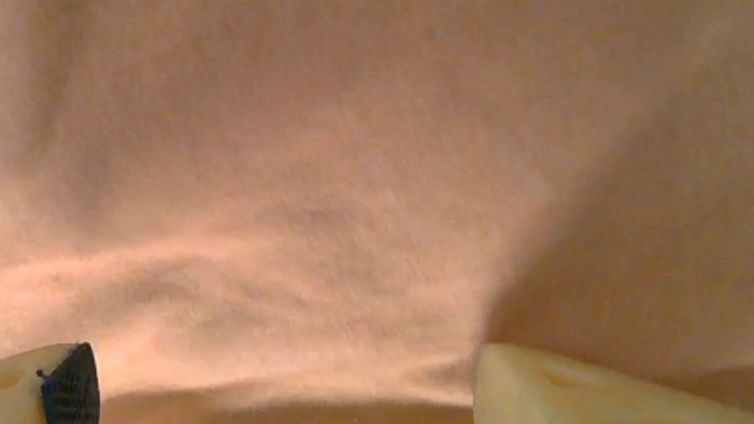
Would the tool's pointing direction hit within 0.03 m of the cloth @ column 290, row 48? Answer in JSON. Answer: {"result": false}
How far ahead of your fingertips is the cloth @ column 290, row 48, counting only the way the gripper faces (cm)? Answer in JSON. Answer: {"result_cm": 1.1}
